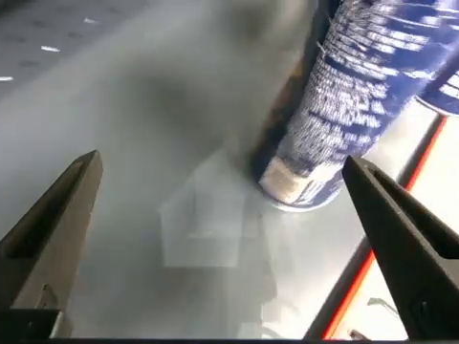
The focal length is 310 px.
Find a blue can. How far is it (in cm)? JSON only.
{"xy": [394, 38], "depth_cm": 11.4}
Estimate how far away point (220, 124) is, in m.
0.266
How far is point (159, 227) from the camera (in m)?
0.216
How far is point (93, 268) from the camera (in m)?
0.200
